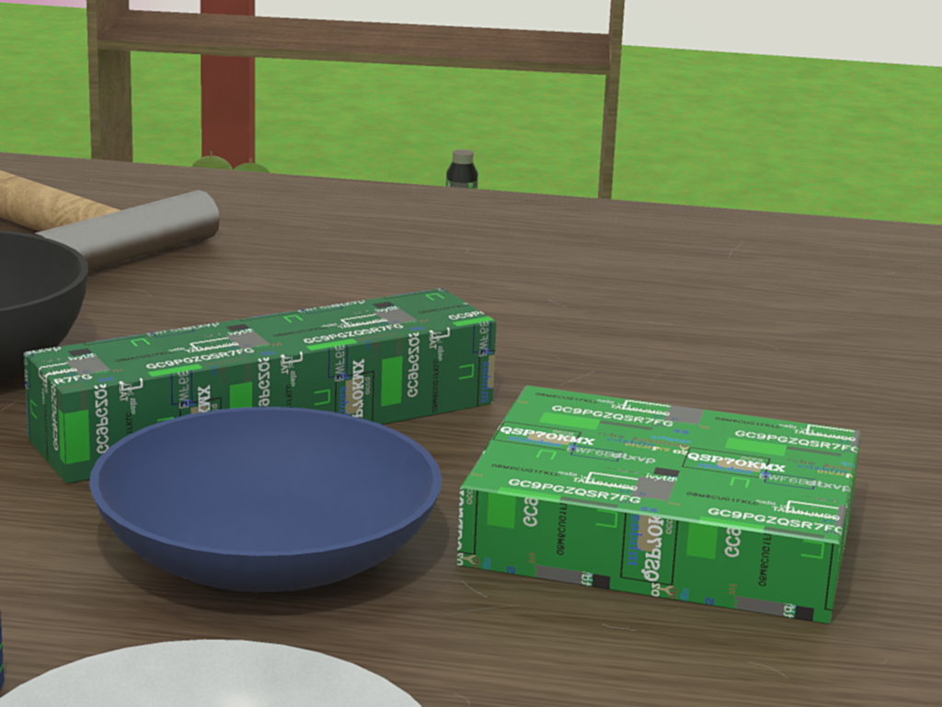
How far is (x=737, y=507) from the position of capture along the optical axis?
0.702 meters

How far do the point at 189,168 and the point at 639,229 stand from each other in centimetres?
28.1

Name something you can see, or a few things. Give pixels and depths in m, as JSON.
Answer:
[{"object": "bowl", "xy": [265, 495], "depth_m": 0.758}]

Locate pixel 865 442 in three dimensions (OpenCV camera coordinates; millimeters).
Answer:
(169, 38, 843)

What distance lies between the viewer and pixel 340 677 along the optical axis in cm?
61.0

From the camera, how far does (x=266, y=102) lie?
4.450m

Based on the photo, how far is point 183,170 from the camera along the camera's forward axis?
1186mm

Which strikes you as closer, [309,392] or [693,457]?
[693,457]

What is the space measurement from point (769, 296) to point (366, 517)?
347mm

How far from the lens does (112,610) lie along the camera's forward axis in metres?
0.681

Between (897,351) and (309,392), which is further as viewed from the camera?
(897,351)

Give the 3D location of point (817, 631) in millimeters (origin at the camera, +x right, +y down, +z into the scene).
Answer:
(121, 97, 687)

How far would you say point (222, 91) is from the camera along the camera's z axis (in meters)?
3.293

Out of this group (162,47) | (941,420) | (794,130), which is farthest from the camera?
(794,130)

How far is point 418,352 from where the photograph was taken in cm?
83.6

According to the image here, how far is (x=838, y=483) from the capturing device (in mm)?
724

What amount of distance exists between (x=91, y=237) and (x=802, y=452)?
411mm

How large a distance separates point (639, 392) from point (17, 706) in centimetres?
37.7
